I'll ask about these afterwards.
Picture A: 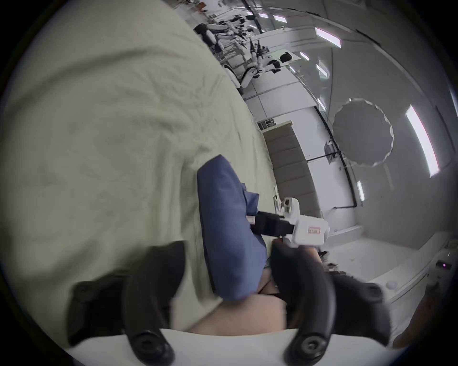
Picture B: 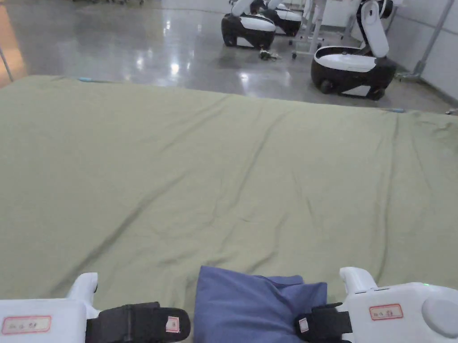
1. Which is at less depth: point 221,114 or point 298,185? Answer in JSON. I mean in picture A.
{"value": "point 221,114"}
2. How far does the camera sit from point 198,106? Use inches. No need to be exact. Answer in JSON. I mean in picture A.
{"value_in": 10}
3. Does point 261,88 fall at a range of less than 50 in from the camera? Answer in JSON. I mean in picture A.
{"value": false}
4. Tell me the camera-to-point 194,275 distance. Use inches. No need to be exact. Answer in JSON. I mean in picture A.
{"value_in": 5}
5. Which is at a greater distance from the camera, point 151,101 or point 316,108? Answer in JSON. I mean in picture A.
{"value": "point 316,108"}
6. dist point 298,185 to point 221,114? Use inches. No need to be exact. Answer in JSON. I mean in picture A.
{"value_in": 41}
